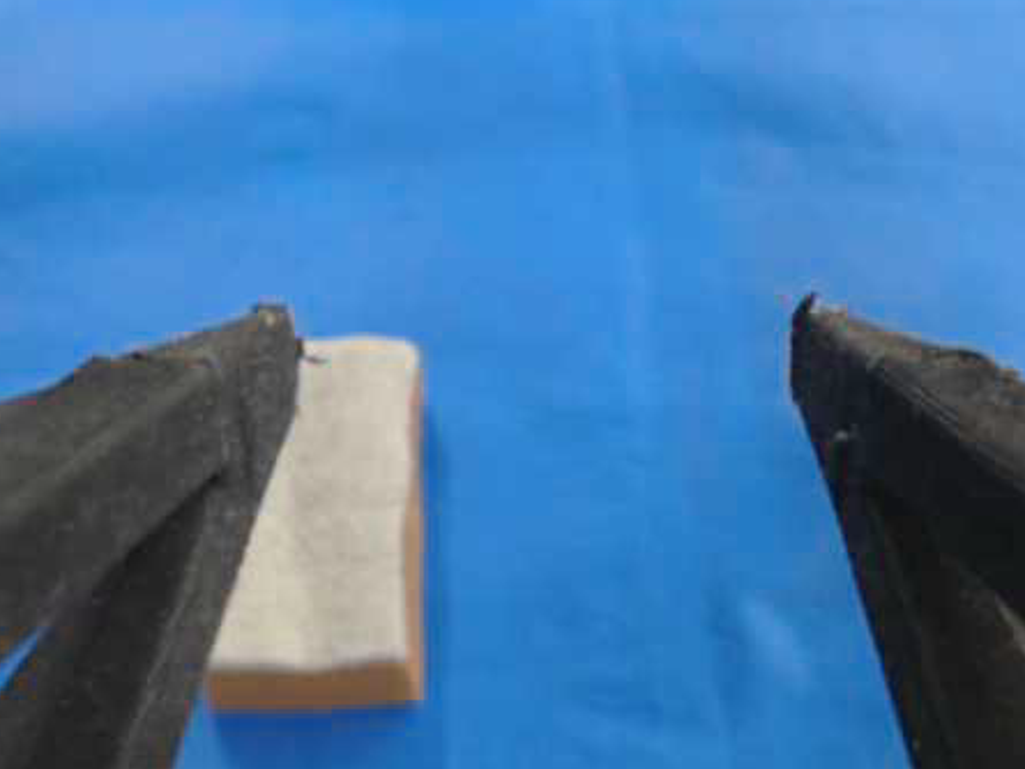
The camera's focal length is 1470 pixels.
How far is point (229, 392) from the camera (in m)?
0.141
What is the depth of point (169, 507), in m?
0.128
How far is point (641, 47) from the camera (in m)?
0.551
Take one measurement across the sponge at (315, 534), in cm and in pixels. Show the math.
Real size ≈ 10.3 cm
Edge pixels: (315, 341), (315, 707)
Size in the image = 707 - 341 = 366 px
